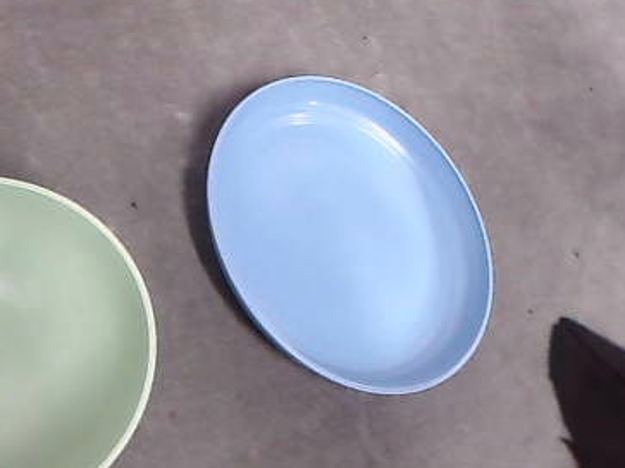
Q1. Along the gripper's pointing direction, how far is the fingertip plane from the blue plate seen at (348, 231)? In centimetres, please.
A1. Approximately 33.0 centimetres.

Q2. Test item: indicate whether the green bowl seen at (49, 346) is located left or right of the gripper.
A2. Left.

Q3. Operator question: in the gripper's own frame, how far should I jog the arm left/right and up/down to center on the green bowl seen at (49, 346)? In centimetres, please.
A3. 10.5 centimetres left, 13.8 centimetres down.

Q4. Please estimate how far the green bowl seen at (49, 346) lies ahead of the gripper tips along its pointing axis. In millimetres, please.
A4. Approximately 204 millimetres.

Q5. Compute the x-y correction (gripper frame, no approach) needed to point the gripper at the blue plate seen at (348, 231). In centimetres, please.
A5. 4.4 centimetres right, 14.0 centimetres down.

